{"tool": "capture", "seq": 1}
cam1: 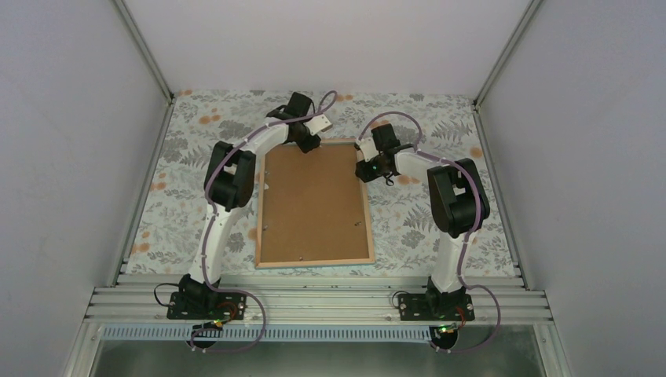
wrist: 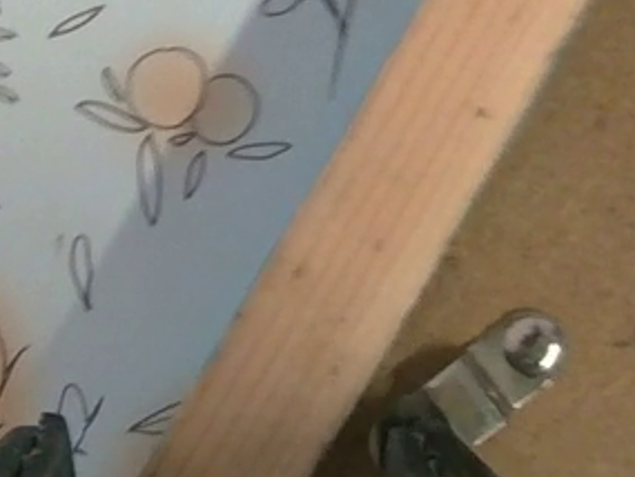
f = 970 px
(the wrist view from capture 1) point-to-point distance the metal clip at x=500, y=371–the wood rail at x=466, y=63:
1.3 inches
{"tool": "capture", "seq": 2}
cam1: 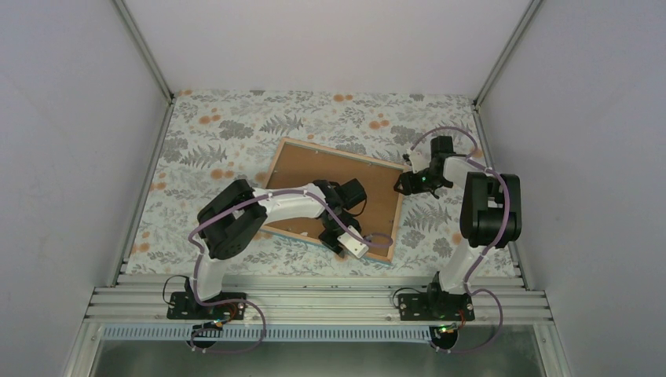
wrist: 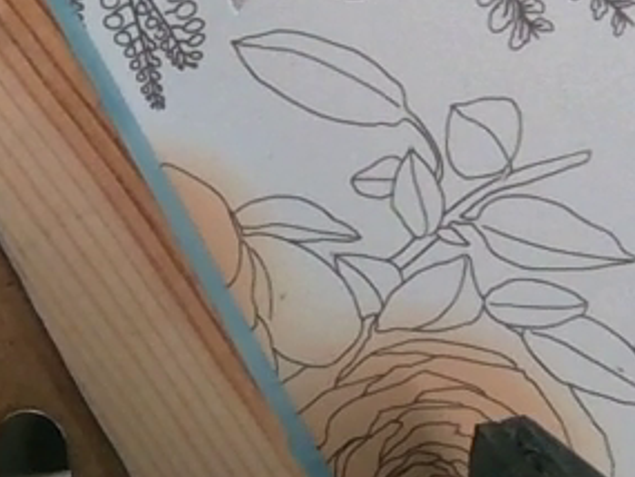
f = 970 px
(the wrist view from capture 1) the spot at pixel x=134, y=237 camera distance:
4.6 inches
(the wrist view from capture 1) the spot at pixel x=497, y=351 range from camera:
4.3 inches
